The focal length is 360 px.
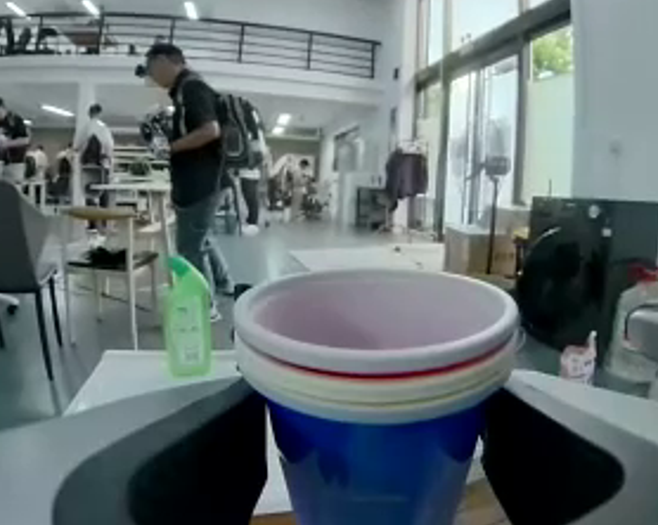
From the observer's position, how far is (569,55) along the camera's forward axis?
240.8 centimetres

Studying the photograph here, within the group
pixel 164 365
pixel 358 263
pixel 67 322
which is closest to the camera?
pixel 164 365

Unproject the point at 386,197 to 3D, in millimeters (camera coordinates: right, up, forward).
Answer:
(886, 993, 5372)

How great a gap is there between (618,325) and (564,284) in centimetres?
35.3

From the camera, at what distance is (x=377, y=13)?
5.834 meters

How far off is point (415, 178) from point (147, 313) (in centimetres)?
396.4

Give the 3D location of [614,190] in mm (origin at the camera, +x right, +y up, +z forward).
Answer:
(1957, 432, 1962)

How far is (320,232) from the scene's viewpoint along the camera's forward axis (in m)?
5.296

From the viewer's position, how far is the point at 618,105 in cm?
178.7

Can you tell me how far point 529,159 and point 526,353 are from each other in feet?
7.454

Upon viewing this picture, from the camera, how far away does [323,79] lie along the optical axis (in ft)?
19.196

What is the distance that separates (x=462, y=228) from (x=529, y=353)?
1445 mm

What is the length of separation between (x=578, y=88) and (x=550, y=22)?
102.1 centimetres

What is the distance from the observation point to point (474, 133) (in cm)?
394.6

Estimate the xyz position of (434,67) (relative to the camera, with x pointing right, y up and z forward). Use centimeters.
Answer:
(150.6, 283.9, 453.4)

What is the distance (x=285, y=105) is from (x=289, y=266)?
4.246m

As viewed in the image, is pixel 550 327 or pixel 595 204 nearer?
pixel 595 204

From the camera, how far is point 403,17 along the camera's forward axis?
16.291 feet

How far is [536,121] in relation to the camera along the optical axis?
9.738 feet

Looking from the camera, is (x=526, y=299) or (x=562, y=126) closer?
(x=526, y=299)

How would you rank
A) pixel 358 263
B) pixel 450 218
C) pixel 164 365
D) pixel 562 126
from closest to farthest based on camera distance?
pixel 164 365, pixel 562 126, pixel 358 263, pixel 450 218

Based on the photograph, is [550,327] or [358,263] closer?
[550,327]

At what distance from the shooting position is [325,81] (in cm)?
587.6
